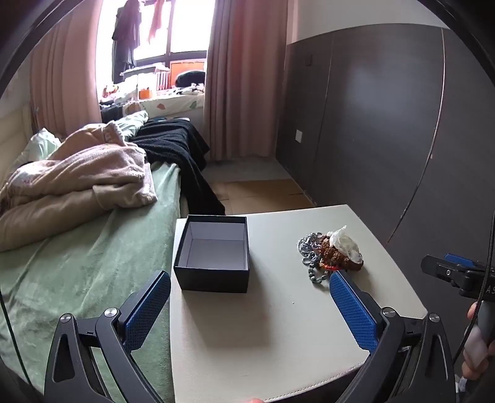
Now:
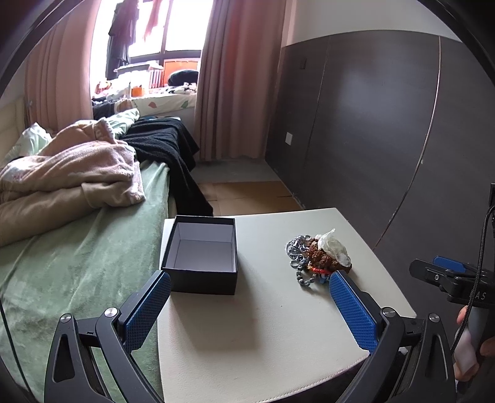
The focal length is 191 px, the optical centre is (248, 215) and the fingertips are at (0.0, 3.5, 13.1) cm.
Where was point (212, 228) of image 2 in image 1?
[223, 227]
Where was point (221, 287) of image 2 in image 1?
[233, 285]
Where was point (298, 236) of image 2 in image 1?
[310, 234]
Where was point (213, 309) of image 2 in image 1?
[225, 307]
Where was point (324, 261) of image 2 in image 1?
[335, 258]
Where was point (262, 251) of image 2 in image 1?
[274, 249]
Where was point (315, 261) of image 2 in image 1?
[327, 258]
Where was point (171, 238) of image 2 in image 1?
[183, 237]
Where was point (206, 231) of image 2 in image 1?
[218, 230]
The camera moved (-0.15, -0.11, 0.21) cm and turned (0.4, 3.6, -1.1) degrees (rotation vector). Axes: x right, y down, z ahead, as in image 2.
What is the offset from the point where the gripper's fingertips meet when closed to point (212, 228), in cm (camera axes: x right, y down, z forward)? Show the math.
In image 1: (223, 227)
Lens distortion: small
Without the rotation = (223, 227) rotated by (-0.4, -3.6, 1.1) degrees = (210, 228)
Shift in x = 210 − 212 = -2 px, too small to triangulate
Depth ≈ 32.9 cm
Right of the camera ≈ -6.4 cm
Down from the camera ≈ 2.2 cm
From the fingertips = (right, down, depth) − fingertips = (-6.4, 2.2, 32.9) − (0.0, 3.5, 13.1) = (-6.4, -1.3, 19.8) cm
Between the fingers? no
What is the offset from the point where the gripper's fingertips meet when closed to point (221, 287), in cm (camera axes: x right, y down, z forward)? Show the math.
In image 1: (233, 285)
Lens distortion: small
Without the rotation = (233, 285) rotated by (-0.4, -3.6, 1.1) degrees = (219, 287)
Shift in x = 219 − 221 = -2 px, too small to triangulate
Depth ≈ 25.5 cm
Right of the camera ≈ -3.8 cm
Down from the camera ≈ 10.2 cm
From the fingertips = (right, down, depth) − fingertips = (-3.8, 10.2, 25.5) − (0.0, 3.5, 13.1) = (-3.8, 6.7, 12.4) cm
Between the fingers? no
